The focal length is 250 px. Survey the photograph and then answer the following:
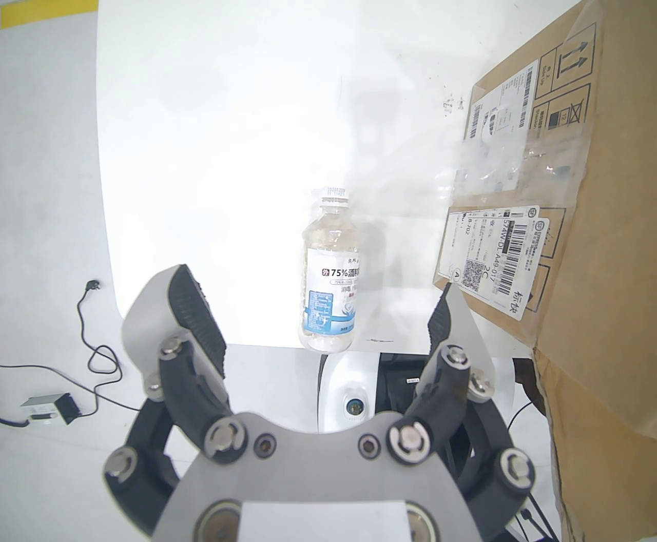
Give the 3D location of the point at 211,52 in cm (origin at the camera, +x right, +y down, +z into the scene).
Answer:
(-11.7, -24.2, 25.1)

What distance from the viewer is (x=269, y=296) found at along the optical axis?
32.2 centimetres

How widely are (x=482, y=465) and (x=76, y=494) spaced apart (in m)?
2.211

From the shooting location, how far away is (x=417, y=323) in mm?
334

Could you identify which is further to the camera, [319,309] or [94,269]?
[94,269]

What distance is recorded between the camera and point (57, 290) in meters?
0.959

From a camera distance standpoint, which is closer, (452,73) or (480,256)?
(480,256)

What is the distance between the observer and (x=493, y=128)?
216mm

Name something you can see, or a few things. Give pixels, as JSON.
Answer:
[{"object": "clear bottle", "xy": [328, 271]}]

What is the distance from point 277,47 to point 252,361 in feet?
3.374

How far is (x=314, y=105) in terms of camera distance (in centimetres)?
26.7

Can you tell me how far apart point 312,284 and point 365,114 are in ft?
0.654

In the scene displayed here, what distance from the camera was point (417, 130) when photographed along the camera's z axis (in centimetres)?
27.3

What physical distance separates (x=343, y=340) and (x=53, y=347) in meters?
1.465

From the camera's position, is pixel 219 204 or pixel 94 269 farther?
pixel 94 269

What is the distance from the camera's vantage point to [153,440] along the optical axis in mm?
72

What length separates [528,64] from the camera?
16.7cm

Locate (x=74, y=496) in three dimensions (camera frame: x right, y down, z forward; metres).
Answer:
(-1.423, 1.293, 1.219)
